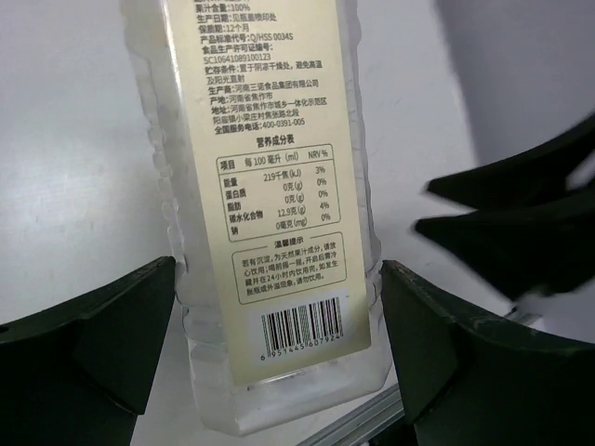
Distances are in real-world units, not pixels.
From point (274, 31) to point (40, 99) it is 0.301 metres.
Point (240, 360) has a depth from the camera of 0.115 metres.
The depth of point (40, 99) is 0.311 metres.
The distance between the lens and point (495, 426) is 0.068 metres.
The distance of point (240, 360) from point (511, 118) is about 0.613 metres.
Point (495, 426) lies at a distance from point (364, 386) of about 0.070 metres.
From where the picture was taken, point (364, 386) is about 0.134 metres away.
